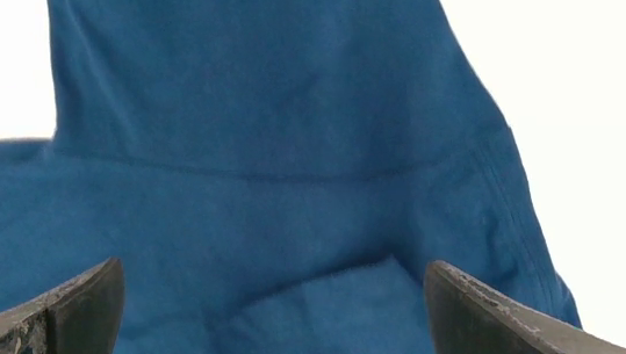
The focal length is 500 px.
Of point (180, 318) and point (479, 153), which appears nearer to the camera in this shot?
point (479, 153)

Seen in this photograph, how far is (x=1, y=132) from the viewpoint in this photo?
9.84 inches

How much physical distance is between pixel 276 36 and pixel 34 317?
16.5cm

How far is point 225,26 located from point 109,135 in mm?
78

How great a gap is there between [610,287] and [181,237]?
19.9 cm

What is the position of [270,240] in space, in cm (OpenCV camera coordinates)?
(-2.1, 3.1, 24.1)

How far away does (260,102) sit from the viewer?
0.760 feet

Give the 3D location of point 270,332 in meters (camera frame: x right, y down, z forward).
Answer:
(-0.021, 0.076, 0.241)

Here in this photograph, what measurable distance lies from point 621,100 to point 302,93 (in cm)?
13.4

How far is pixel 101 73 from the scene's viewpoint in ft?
0.78

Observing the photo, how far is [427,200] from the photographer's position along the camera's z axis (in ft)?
0.75

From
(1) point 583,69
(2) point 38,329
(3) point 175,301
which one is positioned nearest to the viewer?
(2) point 38,329

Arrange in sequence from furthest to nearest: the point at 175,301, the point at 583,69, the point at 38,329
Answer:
1. the point at 175,301
2. the point at 583,69
3. the point at 38,329

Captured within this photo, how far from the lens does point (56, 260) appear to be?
0.838 ft

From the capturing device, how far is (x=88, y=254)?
0.25m

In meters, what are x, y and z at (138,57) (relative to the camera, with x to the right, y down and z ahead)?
(-0.082, -0.056, 0.234)

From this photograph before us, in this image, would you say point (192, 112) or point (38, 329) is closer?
point (38, 329)

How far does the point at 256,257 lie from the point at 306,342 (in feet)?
0.16

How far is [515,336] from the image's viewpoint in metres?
0.09

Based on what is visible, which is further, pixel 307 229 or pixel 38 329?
pixel 307 229

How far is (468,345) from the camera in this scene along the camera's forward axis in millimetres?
115

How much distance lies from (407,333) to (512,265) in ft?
0.18

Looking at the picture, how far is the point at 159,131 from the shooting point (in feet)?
0.78
